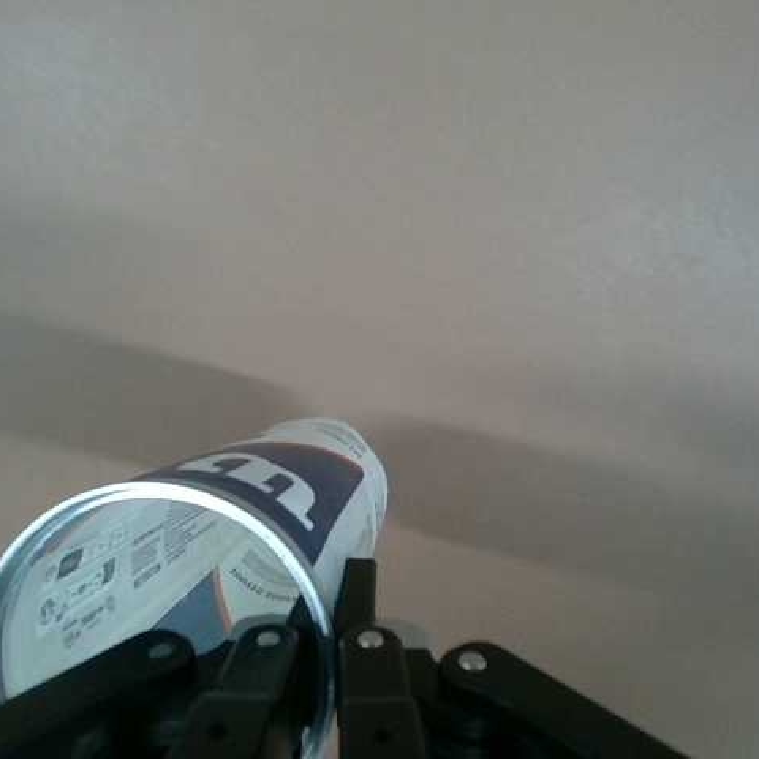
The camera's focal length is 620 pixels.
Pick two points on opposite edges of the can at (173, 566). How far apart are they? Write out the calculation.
Actual size ≈ 7.6 cm
Edges: (12, 545), (336, 589)
Apparent size = √((336 − 12)² + (589 − 545)²) = 327 px
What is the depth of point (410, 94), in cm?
35.6
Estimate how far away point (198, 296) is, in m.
0.384
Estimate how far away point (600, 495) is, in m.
0.416
